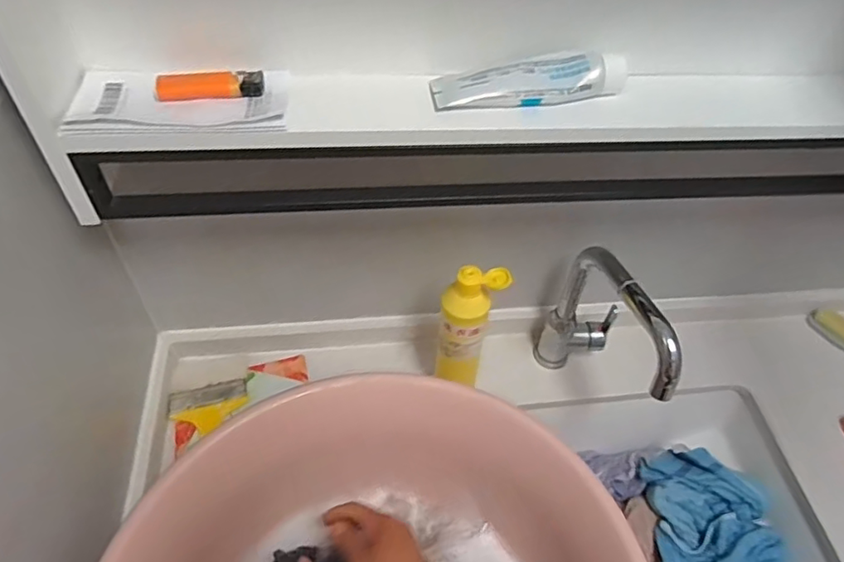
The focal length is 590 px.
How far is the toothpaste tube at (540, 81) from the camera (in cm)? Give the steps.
Edges: (431, 98), (626, 69)
Actual span: about 16.6 cm
Span in pixels = sqrt((626 - 431)^2 + (98 - 69)^2) = 197 px
Distance from the camera = focal length * actual span / span in pixels = 590 * 16.6 / 197 = 49.7 cm
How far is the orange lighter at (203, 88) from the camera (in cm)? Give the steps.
Edges: (154, 89), (265, 83)
Actual span: about 8.7 cm
Span in pixels = sqrt((265 - 154)^2 + (89 - 83)^2) = 111 px
Distance from the camera = focal length * actual span / span in pixels = 590 * 8.7 / 111 = 46.2 cm
